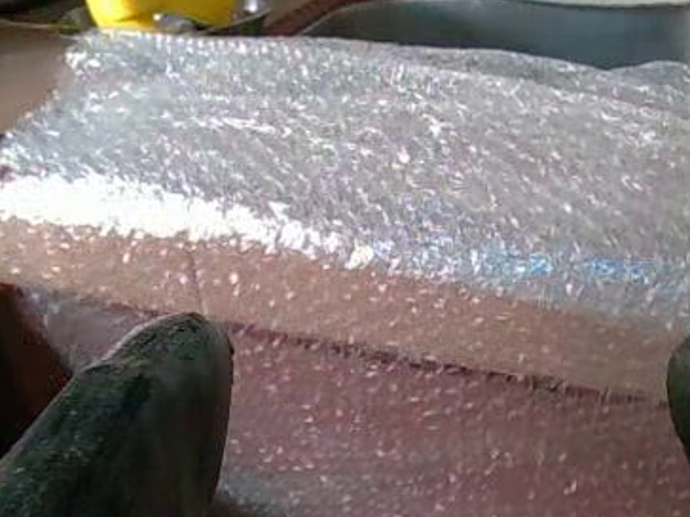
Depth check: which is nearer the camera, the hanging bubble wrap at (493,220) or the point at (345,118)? hanging bubble wrap at (493,220)
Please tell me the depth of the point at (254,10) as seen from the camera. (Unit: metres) 0.574
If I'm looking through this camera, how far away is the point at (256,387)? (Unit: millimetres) 426
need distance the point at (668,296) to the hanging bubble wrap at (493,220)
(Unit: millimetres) 72
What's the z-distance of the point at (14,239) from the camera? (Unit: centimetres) 39.9
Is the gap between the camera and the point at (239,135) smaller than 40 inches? Yes.
